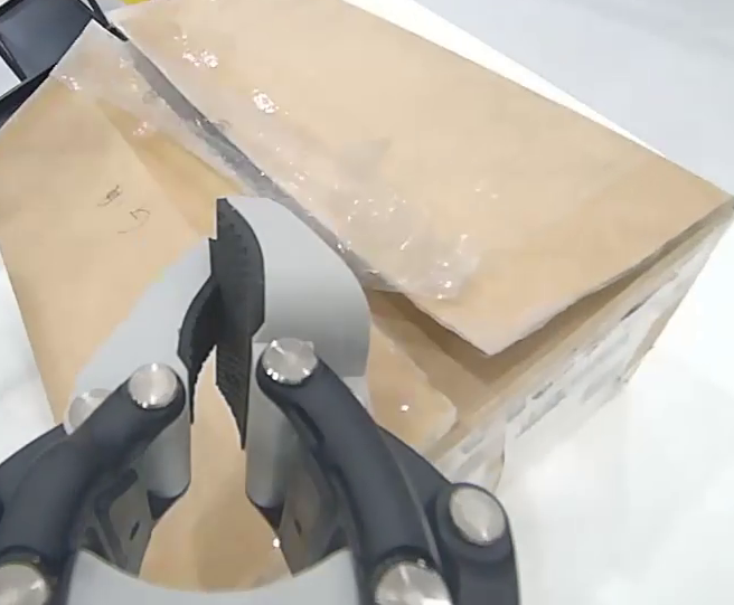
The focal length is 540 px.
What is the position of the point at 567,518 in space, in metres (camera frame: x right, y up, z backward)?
(0.098, -0.109, -0.322)

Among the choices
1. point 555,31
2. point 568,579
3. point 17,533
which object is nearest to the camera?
point 17,533

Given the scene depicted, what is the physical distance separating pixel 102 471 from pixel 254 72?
0.236m

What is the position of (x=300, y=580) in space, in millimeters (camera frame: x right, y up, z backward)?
(-8, -32, -66)

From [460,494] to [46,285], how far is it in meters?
0.223

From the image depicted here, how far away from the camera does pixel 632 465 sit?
0.330 meters

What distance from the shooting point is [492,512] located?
0.245 ft

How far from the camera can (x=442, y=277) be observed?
18.7 centimetres

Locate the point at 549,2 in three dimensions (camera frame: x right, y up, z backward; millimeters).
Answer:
(479, 758, -1411)

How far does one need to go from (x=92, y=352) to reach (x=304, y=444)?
16.4cm

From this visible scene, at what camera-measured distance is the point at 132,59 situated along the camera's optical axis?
27.0cm

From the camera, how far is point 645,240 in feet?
0.648

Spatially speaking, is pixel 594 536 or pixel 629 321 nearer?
pixel 629 321

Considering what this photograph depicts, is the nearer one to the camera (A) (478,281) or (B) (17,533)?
(B) (17,533)

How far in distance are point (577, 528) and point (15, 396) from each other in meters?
0.381

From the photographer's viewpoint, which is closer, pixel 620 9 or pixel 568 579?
pixel 568 579

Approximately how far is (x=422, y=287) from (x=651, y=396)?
0.217 metres

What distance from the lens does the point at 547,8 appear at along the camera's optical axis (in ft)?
4.608

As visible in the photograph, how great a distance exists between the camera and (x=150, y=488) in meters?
0.080

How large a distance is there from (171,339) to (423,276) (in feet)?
0.353

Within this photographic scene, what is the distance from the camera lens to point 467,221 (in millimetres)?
203

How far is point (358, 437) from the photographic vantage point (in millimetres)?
77

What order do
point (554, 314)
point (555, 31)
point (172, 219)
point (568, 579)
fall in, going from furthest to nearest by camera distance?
point (555, 31)
point (568, 579)
point (172, 219)
point (554, 314)
